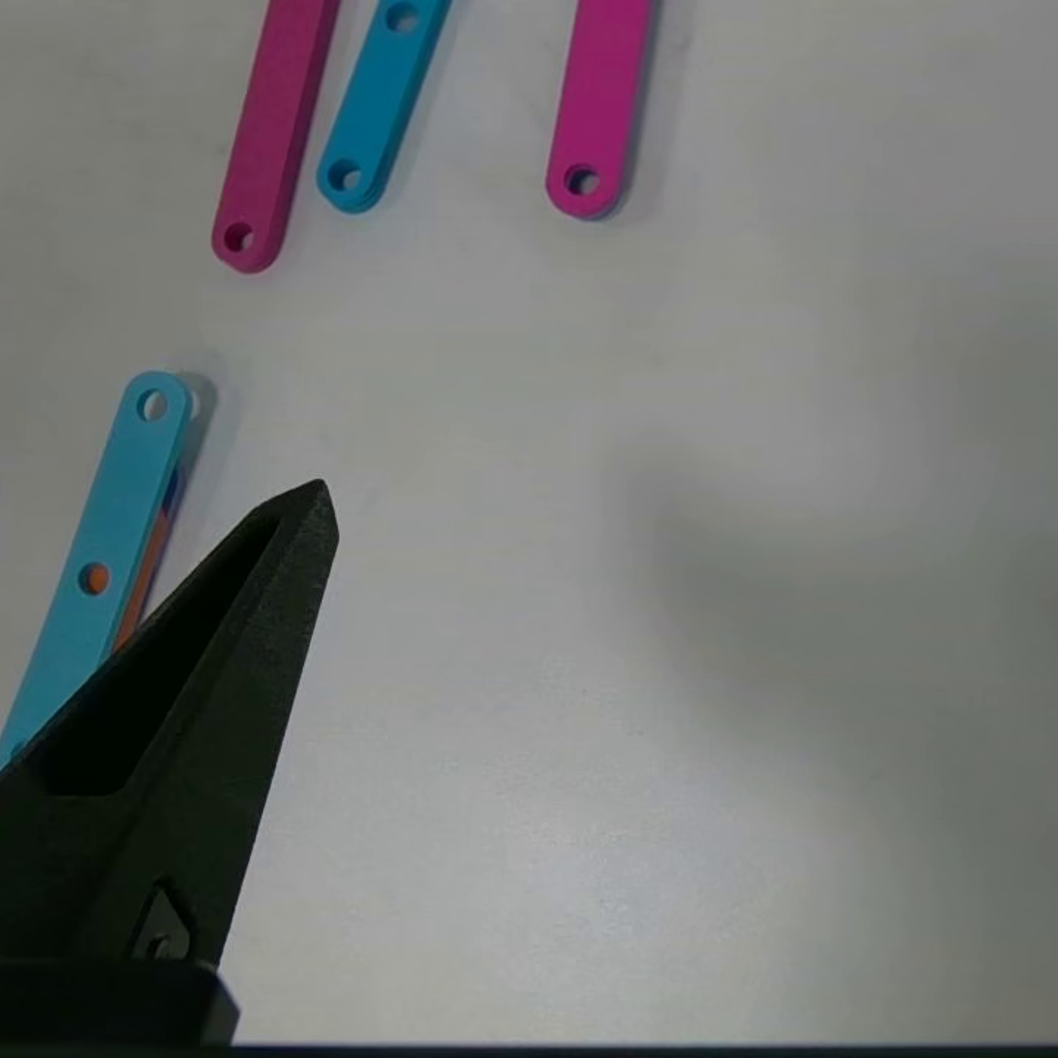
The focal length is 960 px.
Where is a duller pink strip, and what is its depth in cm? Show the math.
Pixel: (587, 178)
Endpoints: (560, 100), (635, 112)
Size in pixels = sqrt((635 - 560)^2 + (112 - 100)^2) = 76 px
True size ≈ 2.1 cm
Distance = focal length * true size / size in pixels = 960 * 2.1 / 76 = 26.5 cm
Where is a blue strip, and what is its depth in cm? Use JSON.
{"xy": [135, 472], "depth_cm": 26.1}
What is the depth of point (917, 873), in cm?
22.8
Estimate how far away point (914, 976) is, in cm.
22.4
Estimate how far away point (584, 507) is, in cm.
25.3
